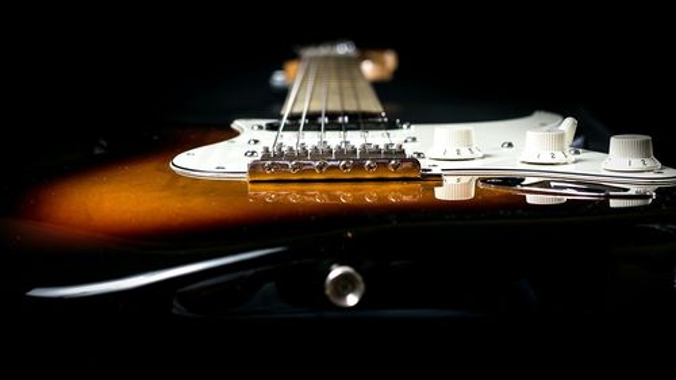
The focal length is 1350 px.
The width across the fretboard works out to 0.053 metres.
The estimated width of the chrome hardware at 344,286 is 0.014 metres.
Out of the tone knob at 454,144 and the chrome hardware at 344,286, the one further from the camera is the tone knob.
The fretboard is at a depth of 0.850 metres.
